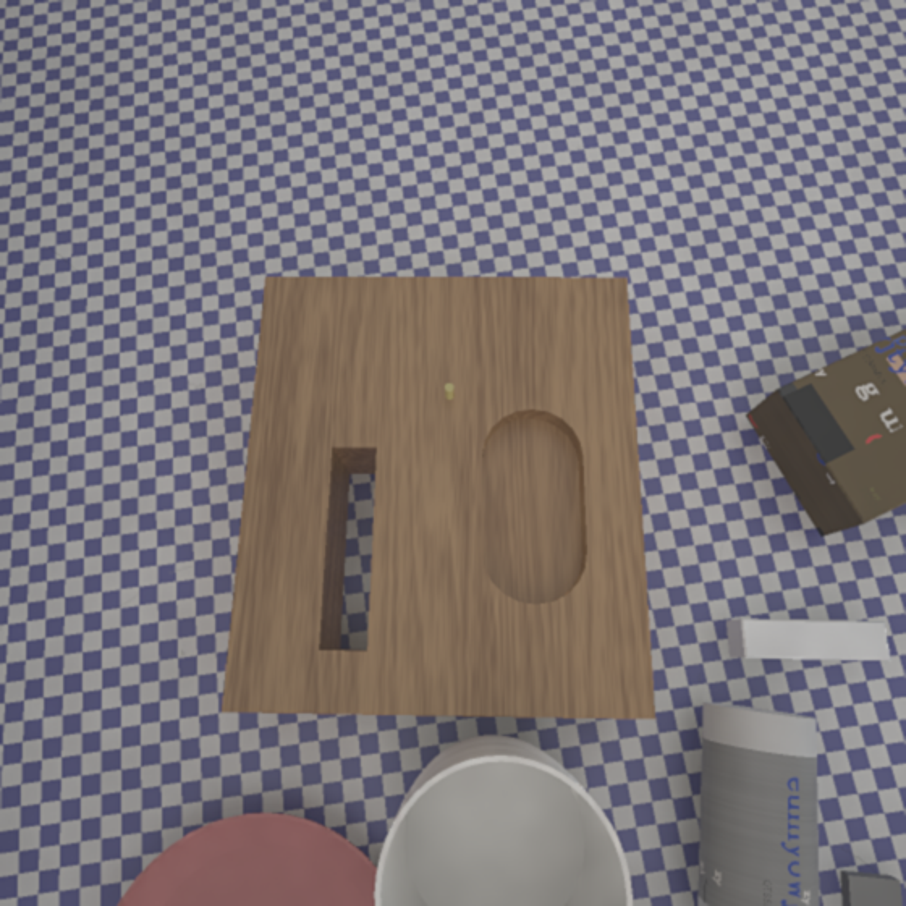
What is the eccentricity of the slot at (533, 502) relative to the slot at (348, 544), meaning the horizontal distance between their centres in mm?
84
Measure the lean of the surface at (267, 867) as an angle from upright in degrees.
90
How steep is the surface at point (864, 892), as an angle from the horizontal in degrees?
0
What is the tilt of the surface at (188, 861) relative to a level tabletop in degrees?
29
